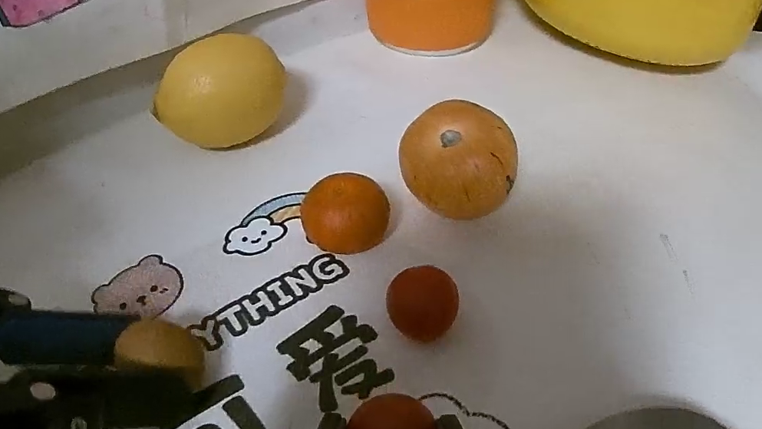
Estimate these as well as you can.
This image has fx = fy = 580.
which one's actually smaller, the lemon or the small mandarin? Answer in JSON.

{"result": "small mandarin"}

camera fixed. does the lemon move left or right to get centred horizontally? Answer in JSON.

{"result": "right"}

which direction does the lemon need to be dragged to reach the small mandarin, right or left? Answer in JSON.

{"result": "right"}

In the image, should the lemon move up or down to reach the small mandarin? Answer in JSON.

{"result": "down"}

